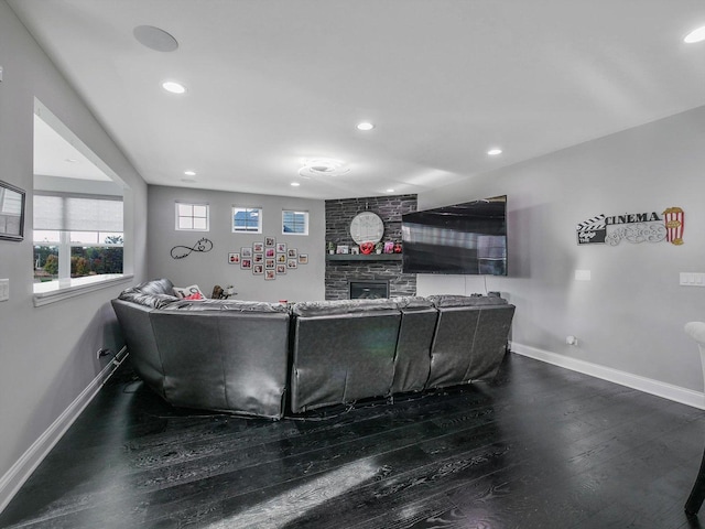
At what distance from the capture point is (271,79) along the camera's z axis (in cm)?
248

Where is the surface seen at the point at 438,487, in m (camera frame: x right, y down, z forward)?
(0.48, 1.25, 1.79)

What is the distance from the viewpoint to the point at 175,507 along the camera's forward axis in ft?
5.38

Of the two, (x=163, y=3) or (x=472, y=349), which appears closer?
(x=163, y=3)

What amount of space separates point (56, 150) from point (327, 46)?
4260mm

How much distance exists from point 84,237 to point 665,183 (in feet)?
26.1

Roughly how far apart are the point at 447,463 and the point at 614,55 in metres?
2.93

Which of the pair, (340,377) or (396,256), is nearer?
(340,377)

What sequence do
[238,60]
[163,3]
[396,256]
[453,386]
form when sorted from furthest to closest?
1. [396,256]
2. [453,386]
3. [238,60]
4. [163,3]

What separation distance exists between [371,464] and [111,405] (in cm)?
235

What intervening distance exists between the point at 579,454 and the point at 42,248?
7.19m

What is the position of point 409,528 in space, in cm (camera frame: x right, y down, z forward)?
(27, 124, 151)

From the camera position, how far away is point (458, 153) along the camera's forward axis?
418 centimetres

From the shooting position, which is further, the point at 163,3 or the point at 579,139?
the point at 579,139

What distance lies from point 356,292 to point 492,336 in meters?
4.05

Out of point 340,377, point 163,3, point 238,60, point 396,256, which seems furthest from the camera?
point 396,256

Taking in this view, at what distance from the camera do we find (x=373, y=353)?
271 centimetres

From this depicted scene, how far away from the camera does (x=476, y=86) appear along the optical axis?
258 cm

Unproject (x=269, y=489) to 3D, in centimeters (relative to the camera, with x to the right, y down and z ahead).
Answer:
(-46, 124, 177)

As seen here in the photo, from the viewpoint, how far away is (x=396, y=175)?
5230mm

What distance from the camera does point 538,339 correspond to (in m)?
4.25

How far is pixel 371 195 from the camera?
6730 millimetres

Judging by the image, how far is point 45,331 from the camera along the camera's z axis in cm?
216
